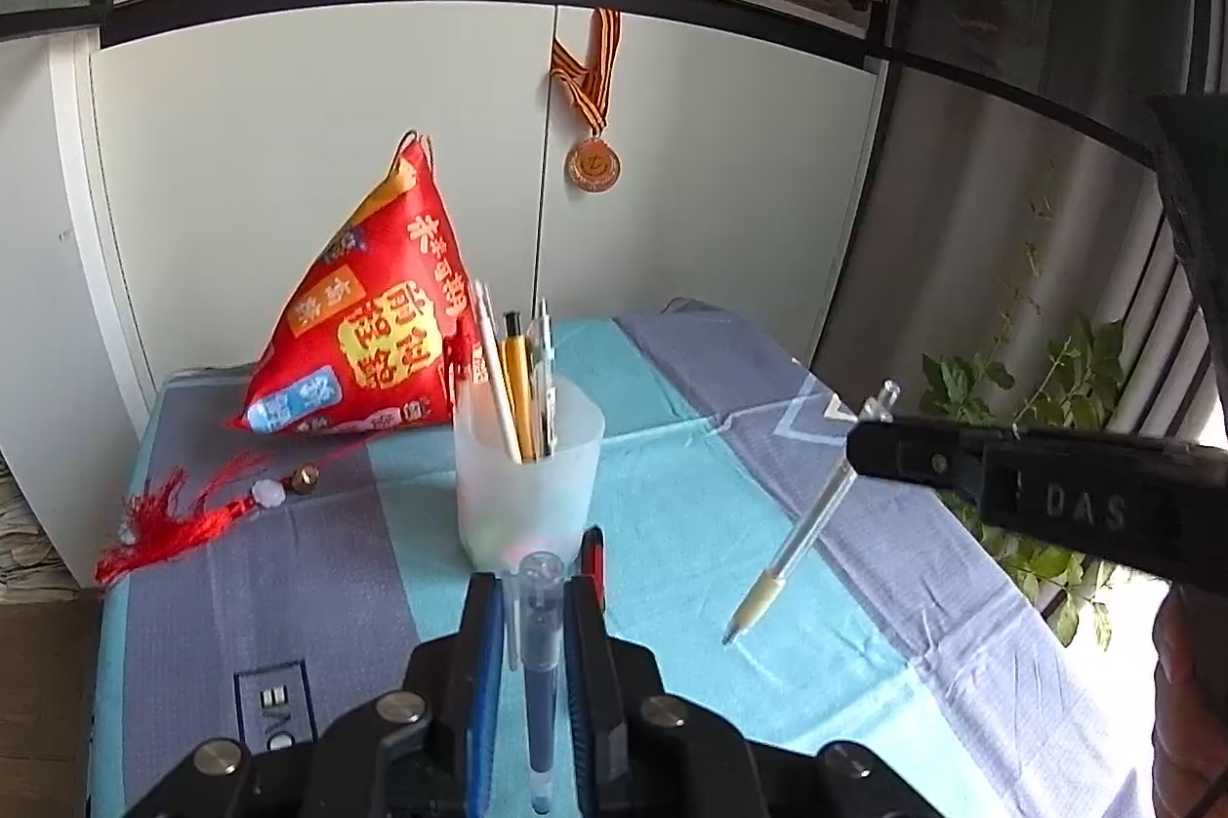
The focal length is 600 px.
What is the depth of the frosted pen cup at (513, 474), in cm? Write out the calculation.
Actual size ≈ 6.8 cm
Endpoints: (456, 477), (596, 472)
Size in pixels = sqrt((596 - 456)^2 + (477 - 472)^2) = 140 px
Depth = focal length * actual size / size in pixels = 600 * 6.8 / 140 = 29.1 cm
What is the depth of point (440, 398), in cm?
38.9
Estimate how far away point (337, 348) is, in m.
0.331
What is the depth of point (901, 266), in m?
0.814
